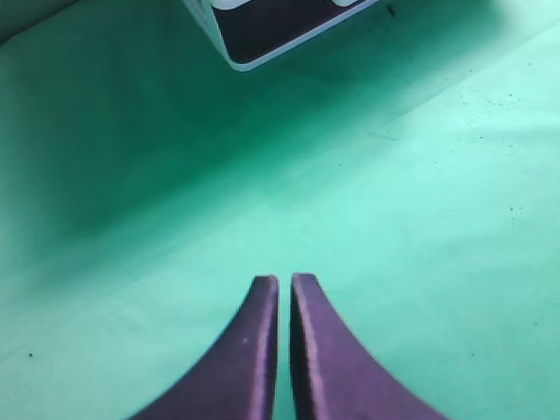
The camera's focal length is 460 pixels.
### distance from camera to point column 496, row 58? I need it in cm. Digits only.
50.9

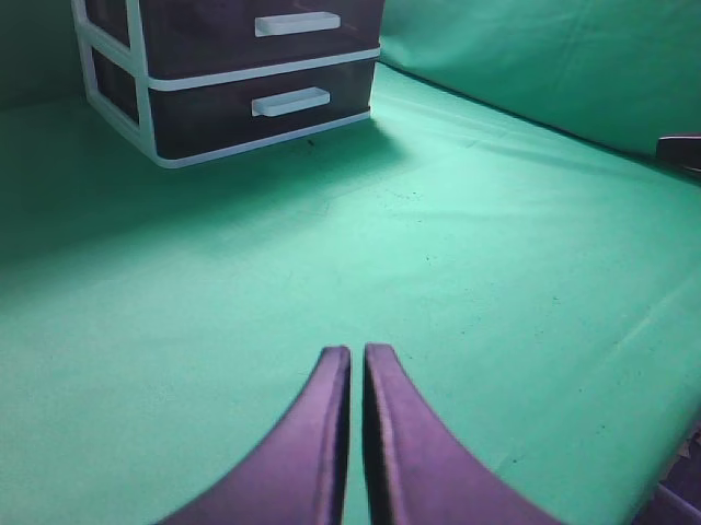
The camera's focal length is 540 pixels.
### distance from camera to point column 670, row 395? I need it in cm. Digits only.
43.1

